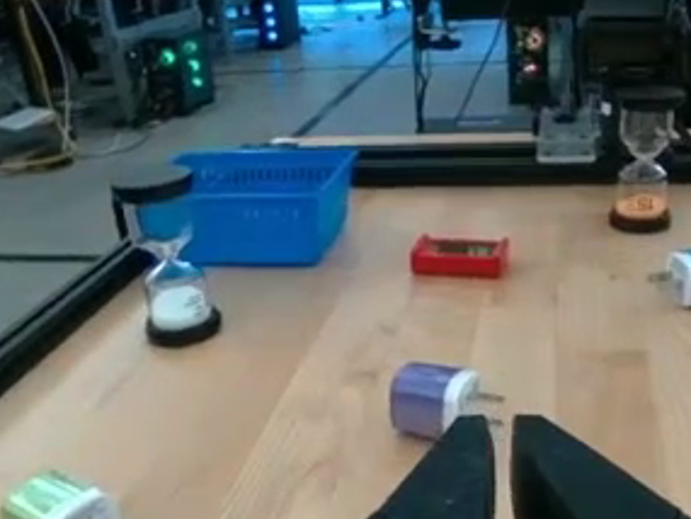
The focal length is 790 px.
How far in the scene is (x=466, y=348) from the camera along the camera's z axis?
43.6 centimetres

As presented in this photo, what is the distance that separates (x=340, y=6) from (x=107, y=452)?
5.321 meters

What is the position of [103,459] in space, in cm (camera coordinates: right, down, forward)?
(-11.4, 9.6, 38.0)

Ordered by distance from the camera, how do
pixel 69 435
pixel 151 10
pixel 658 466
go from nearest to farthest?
1. pixel 658 466
2. pixel 69 435
3. pixel 151 10

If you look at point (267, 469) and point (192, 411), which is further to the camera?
point (192, 411)

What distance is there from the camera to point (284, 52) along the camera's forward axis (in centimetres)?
544.4

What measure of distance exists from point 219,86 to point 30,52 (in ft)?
3.521

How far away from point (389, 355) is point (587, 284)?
14.6 cm

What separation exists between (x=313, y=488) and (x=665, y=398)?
175 mm

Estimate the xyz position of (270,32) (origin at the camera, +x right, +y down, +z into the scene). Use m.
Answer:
(-0.471, -1.462, 5.254)

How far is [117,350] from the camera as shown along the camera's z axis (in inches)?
18.96

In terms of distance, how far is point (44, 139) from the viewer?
4.044 metres

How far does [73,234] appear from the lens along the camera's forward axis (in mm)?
3071

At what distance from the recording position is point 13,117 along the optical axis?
410.5 cm

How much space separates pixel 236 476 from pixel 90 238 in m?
2.792

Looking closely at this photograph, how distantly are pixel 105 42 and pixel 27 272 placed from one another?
183.8 centimetres

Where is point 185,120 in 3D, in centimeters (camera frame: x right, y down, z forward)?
(-80.8, -70.8, 417.5)

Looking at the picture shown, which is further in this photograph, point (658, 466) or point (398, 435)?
point (398, 435)

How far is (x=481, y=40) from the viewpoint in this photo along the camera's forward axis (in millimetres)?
1113

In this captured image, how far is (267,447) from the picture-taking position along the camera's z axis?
374 millimetres

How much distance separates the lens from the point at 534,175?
0.676 m

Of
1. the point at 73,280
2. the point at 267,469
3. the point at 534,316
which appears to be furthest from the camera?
the point at 73,280

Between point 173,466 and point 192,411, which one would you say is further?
point 192,411
